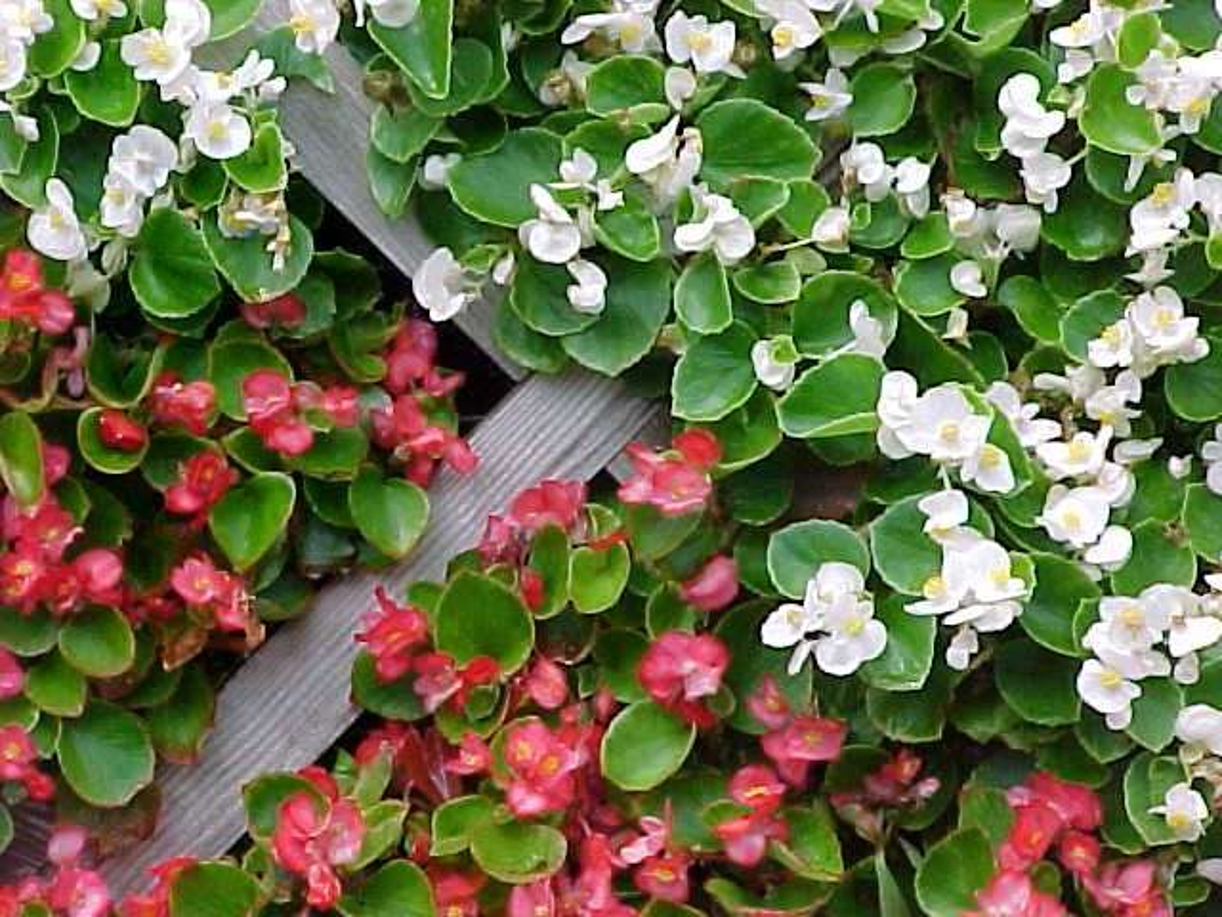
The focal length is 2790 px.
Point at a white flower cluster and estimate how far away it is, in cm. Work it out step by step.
Position in the image: (967, 577)
Edges: (948, 490), (978, 650)
Size in the image = sqrt((978 - 948)^2 + (650 - 490)^2) = 163 px
Actual size: about 7.9 cm
Distance = focal length * actual size / size in the image = 2790 * 7.9 / 163 = 135.2 cm
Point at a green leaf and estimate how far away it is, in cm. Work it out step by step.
Position in the image: (753, 144)
Edges: (701, 132), (816, 155)
Size in the image = sqrt((816 - 701)^2 + (155 - 132)^2) = 117 px
Actual size: about 6.1 cm
Distance = focal length * actual size / size in the image = 2790 * 6.1 / 117 = 145.5 cm
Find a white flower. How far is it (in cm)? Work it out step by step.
Position in the image: (715, 228)
Edges: (692, 214), (753, 247)
Size in the image = sqrt((753 - 692)^2 + (247 - 214)^2) = 69 px
Actual size: about 3.5 cm
Distance = focal length * actual size / size in the image = 2790 * 3.5 / 69 = 141.5 cm
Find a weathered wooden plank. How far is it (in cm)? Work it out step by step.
Position in the image: (321, 640)
Edges: (111, 881), (600, 381)
Size in the image = sqrt((600 - 111)^2 + (881 - 381)^2) = 699 px
Actual size: about 37.4 cm
Distance = focal length * actual size / size in the image = 2790 * 37.4 / 699 = 149.3 cm
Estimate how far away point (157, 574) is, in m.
1.47
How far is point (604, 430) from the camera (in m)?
1.48
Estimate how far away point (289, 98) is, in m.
1.47
